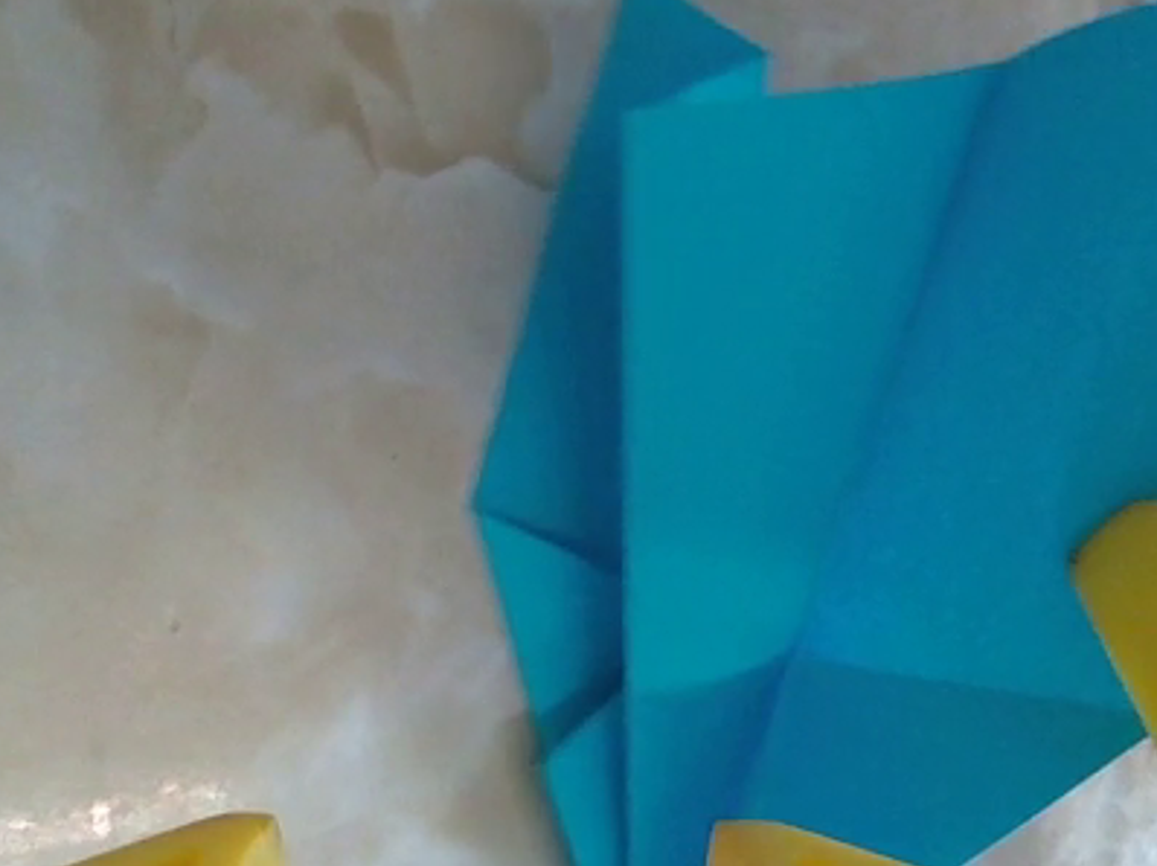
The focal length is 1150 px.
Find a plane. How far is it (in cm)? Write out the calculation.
Position in the image: (859, 504)
Edges: (492, 429), (1067, 563)
Size in the image = sqrt((1067 - 492)^2 + (563 - 429)^2) = 590 px
Real size: about 8.7 cm
Depth = focal length * real size / size in the image = 1150 * 8.7 / 590 = 17.0 cm
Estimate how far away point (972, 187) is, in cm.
16.4
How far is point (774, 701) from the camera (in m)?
0.20
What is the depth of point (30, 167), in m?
0.12
